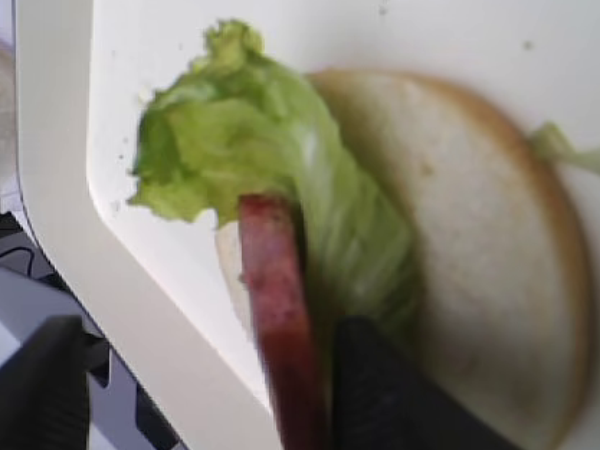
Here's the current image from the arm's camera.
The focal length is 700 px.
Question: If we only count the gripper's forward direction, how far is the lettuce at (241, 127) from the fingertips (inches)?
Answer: 0.8 inches.

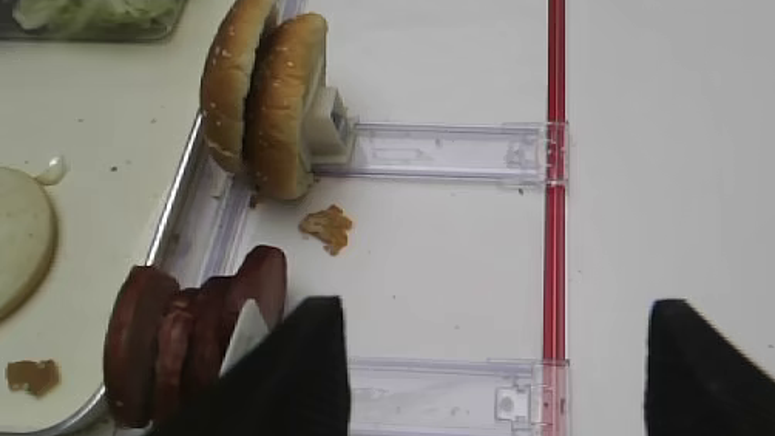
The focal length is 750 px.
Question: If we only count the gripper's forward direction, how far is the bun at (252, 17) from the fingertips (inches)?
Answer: 9.0 inches.

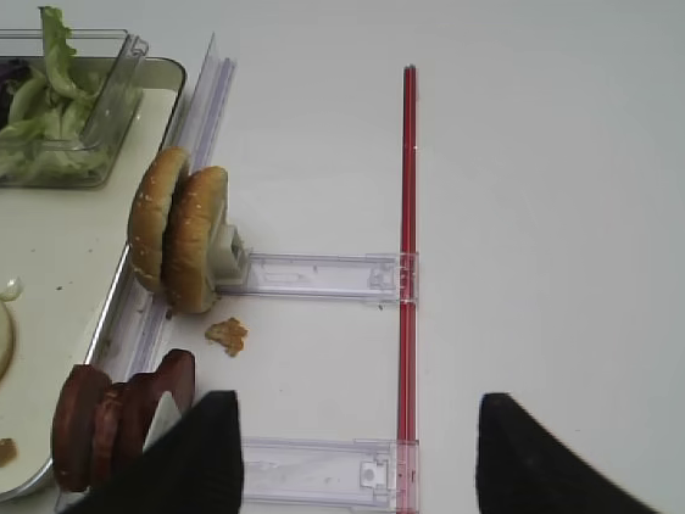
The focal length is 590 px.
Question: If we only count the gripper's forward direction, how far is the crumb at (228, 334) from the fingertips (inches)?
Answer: 9.4 inches.

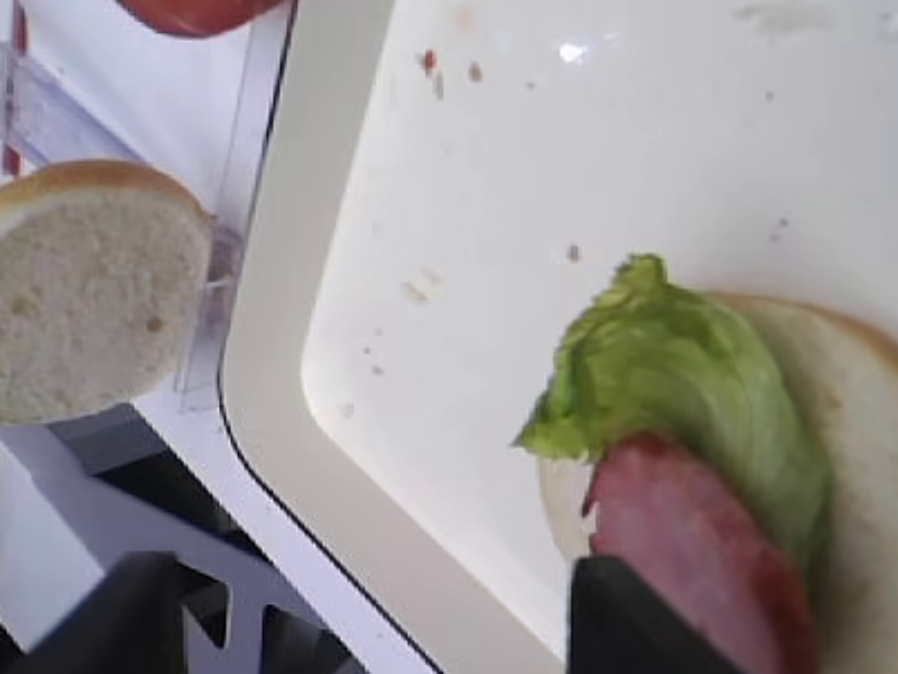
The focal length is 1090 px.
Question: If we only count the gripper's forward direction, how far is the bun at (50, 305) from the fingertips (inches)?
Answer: 7.8 inches.

